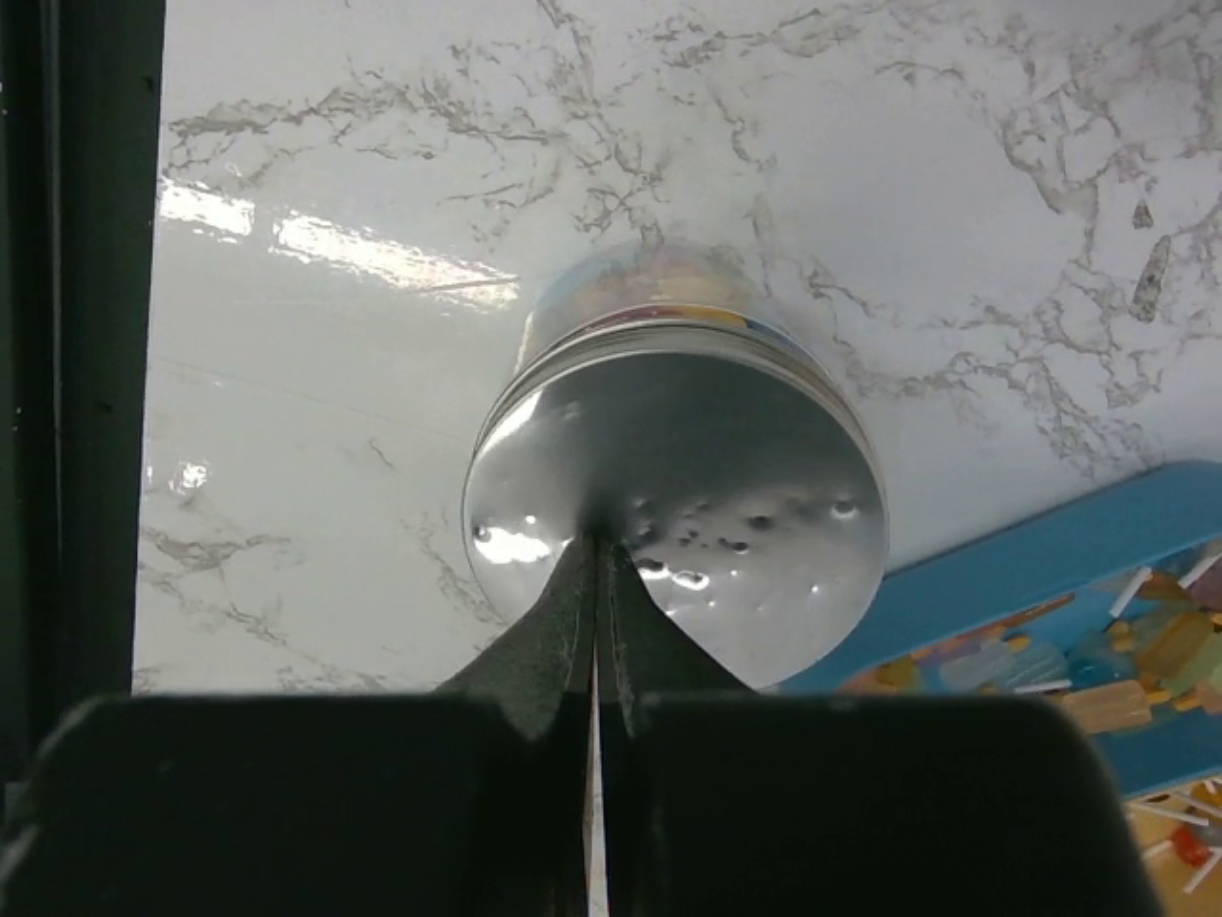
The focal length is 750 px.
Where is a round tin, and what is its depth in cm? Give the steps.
Pixel: (678, 518)
Edges: (494, 404), (888, 512)
Apparent span = √((888 - 494)² + (512 - 404)²) = 409 px
Real span ≈ 8.0 cm
Distance = focal length · real span / apparent span = 750 · 8.0 / 409 = 14.7 cm
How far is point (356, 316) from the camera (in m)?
0.234
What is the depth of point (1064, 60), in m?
0.206
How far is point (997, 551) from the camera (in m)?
0.255
